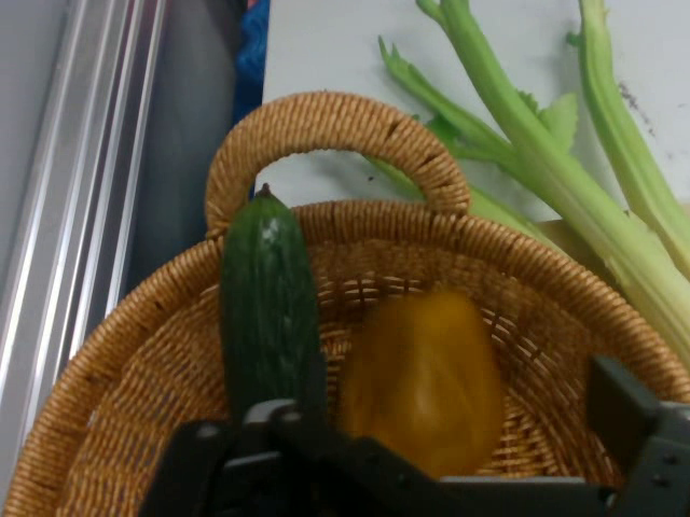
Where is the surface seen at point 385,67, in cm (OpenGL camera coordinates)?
(2.5, 12.0, -41.0)

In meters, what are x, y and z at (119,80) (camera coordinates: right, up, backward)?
(-0.158, 0.124, -0.459)

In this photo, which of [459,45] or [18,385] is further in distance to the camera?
[18,385]

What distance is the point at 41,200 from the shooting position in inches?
16.57

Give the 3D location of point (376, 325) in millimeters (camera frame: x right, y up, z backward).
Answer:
(15, -32, -309)

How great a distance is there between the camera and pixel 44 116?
0.45 meters

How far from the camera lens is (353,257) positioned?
0.32 metres

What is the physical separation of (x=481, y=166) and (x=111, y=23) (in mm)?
291

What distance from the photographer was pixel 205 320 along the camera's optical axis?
0.33 m

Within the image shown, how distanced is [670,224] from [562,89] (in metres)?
0.11

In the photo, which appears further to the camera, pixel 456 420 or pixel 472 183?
pixel 472 183

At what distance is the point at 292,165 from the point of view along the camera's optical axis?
401mm

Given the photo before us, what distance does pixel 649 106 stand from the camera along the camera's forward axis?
0.35 m

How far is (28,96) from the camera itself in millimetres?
443

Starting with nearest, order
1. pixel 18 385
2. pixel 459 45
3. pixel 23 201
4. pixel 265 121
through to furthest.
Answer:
pixel 265 121 → pixel 459 45 → pixel 18 385 → pixel 23 201

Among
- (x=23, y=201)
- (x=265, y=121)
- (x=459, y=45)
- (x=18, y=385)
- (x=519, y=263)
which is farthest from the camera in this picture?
(x=23, y=201)

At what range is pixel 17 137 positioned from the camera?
0.43m

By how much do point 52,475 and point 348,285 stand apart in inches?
6.33

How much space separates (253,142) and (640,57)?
0.761 feet

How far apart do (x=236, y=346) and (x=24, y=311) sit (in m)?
0.20

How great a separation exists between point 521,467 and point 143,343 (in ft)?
0.61

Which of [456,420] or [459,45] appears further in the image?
[459,45]

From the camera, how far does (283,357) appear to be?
259mm
